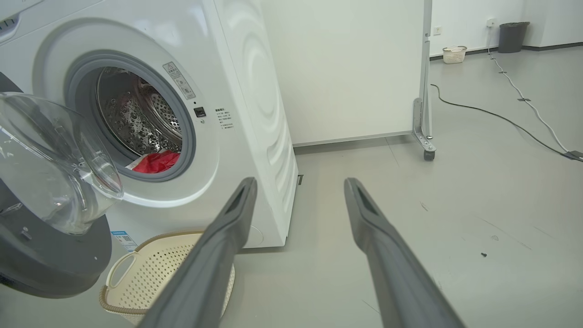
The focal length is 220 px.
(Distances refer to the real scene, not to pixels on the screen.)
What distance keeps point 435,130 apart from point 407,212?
710 millimetres

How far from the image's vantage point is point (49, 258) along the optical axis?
12.00 inches

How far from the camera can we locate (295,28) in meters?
0.889

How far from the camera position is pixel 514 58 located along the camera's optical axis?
81.10 inches

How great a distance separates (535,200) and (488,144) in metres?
0.409

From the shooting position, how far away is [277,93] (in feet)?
2.767

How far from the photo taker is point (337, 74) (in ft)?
3.190

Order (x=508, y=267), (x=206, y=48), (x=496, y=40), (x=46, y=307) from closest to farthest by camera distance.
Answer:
(x=206, y=48)
(x=508, y=267)
(x=46, y=307)
(x=496, y=40)

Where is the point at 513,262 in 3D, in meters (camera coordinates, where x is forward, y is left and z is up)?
(0.551, -0.575, -0.213)

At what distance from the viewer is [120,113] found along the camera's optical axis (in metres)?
0.661

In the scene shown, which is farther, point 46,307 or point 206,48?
point 46,307

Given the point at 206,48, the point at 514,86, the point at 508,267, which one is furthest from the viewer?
the point at 514,86

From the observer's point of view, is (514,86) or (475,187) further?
(514,86)

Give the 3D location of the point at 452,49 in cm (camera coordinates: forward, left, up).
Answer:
(235.7, -174.8, 140.2)

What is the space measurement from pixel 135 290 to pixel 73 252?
312 mm

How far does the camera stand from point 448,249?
2.042ft

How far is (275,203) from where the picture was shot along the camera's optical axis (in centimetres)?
66.4

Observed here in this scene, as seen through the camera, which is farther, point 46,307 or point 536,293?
point 46,307

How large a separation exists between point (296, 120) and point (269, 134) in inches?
18.14

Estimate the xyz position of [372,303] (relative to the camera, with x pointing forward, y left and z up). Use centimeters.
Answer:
(54.3, -20.1, -30.1)

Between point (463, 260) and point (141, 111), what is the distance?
3.332ft

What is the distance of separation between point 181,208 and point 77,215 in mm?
265

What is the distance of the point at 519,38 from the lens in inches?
83.59
